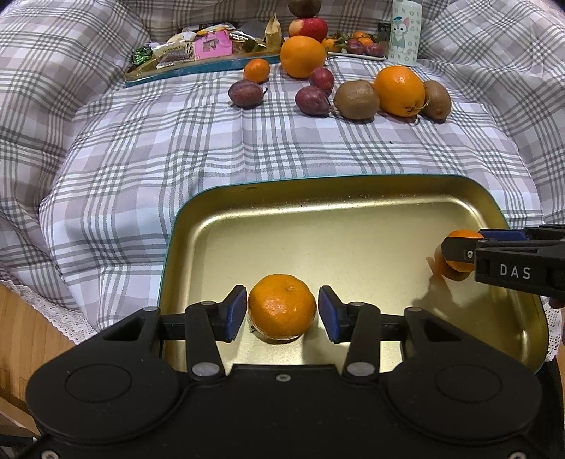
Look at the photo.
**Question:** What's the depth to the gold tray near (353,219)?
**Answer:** around 23.4 centimetres

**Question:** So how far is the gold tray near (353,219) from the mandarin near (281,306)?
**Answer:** around 11.9 centimetres

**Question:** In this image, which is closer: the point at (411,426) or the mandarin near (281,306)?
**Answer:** the point at (411,426)

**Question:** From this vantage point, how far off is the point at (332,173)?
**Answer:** around 23.5 centimetres

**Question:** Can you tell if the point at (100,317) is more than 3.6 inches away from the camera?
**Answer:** yes

